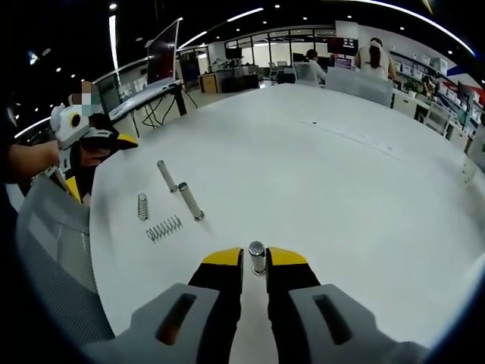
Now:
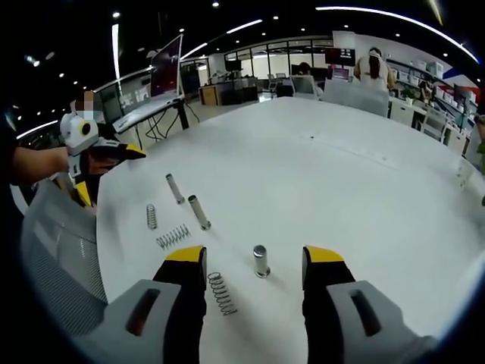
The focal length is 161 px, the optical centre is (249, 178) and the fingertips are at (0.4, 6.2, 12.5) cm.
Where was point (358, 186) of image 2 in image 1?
[362, 176]
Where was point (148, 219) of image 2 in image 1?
[139, 209]
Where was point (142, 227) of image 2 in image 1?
[133, 218]
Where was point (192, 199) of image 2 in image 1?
[182, 187]
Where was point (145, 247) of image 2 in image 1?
[135, 239]
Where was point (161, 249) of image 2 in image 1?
[151, 242]
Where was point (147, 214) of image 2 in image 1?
[138, 204]
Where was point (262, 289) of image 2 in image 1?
[260, 288]
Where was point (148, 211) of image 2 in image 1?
[139, 201]
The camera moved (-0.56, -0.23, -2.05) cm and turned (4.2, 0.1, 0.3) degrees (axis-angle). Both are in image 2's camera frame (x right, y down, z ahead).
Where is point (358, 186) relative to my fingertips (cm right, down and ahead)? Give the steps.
Match in image 1: (362, 176)
Lens distortion: too large to triangulate
Depth ≈ 24.7 cm
Right of the camera ≈ 20.0 cm
Down from the camera ≈ 1.5 cm
Offset = (right, down, depth) - fingertips = (20.0, 1.5, 24.7) - (0.4, 6.2, 12.5) = (19.6, -4.7, 12.2) cm
Would closing now pinch that exact spot? no
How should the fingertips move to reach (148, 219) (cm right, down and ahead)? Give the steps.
Match in image 1: (139, 209)
Lens distortion: too large to triangulate
Depth ≈ 23.4 cm
Right of the camera ≈ -17.6 cm
Down from the camera ≈ 7.1 cm
Offset = (right, down, depth) - fingertips = (-17.6, 7.1, 23.4) - (0.4, 6.2, 12.5) = (-18.0, 0.9, 10.9) cm
Would closing now pinch that exact spot? no
